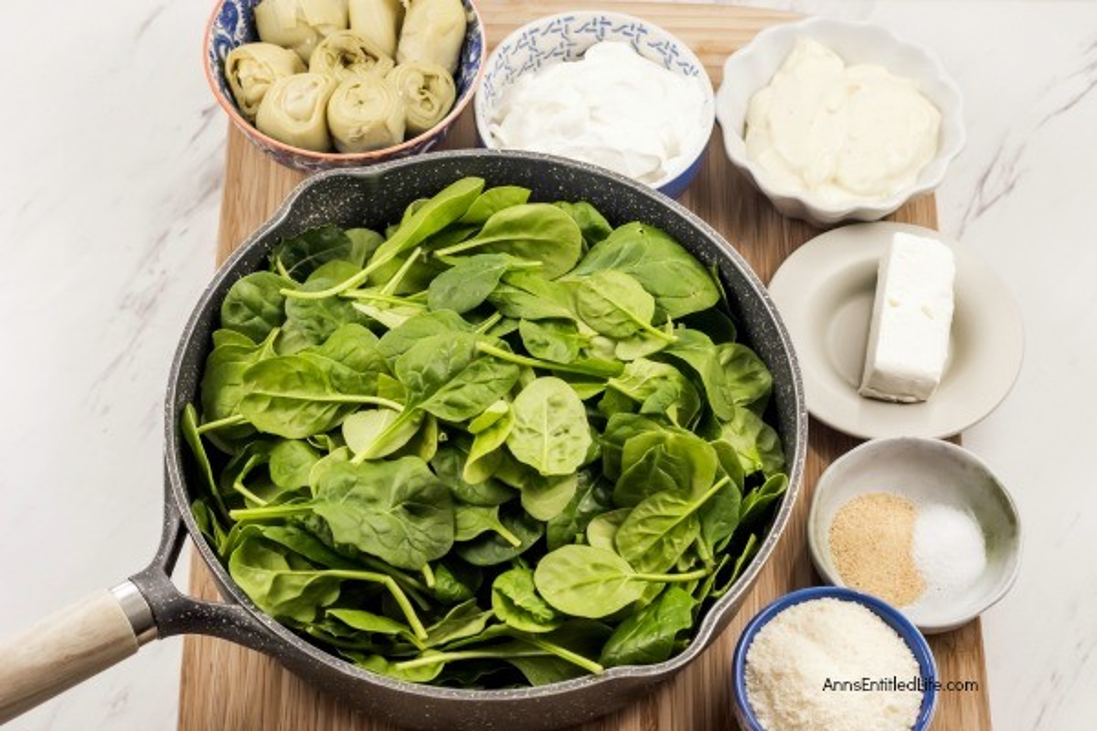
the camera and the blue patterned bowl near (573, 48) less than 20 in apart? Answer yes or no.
No
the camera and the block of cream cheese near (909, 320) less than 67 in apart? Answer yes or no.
Yes
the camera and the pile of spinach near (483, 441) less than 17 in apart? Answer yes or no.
No
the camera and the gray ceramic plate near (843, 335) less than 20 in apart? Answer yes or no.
No
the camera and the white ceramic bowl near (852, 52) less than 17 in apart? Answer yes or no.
No
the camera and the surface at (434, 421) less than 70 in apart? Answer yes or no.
Yes
